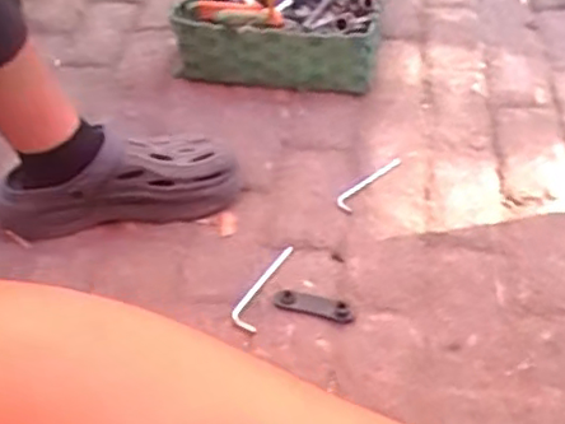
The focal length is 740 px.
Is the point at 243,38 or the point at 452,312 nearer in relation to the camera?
the point at 452,312

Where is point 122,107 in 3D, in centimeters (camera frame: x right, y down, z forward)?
(-24.8, -16.2, 119.6)

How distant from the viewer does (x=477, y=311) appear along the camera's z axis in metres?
0.857

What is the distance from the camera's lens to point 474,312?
85.7 centimetres

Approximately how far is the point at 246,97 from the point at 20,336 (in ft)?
3.098

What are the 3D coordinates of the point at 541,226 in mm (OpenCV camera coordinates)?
(347, 18, 970)

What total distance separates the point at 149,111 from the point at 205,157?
240 millimetres

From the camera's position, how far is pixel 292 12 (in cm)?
127.0

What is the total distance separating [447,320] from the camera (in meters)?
0.854

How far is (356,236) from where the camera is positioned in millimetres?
956

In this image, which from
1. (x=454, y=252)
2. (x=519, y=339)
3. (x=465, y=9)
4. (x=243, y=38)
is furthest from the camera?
(x=465, y=9)

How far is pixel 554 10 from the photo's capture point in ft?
4.503

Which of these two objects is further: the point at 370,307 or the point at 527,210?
the point at 527,210

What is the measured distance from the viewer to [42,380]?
0.946ft

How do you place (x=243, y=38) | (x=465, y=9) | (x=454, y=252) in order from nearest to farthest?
(x=454, y=252), (x=243, y=38), (x=465, y=9)

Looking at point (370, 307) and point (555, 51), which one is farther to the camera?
point (555, 51)

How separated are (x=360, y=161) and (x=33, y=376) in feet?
2.680

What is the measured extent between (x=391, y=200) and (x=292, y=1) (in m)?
0.462

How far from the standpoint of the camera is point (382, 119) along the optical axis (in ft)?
3.748

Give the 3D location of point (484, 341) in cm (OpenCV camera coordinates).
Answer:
(23.1, 14.8, 82.7)

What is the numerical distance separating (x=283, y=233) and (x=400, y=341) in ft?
0.728

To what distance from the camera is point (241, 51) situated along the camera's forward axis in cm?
117.1

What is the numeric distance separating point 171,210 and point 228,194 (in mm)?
78
